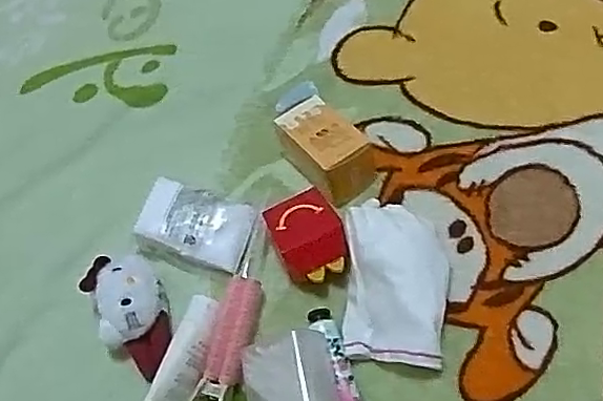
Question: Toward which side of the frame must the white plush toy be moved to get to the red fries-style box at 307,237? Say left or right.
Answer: right

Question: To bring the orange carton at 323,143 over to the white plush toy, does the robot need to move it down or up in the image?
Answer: down

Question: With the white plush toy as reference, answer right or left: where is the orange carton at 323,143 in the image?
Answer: right

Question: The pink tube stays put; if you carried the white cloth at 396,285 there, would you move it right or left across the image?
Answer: left

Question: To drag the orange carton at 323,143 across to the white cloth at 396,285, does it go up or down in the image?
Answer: down

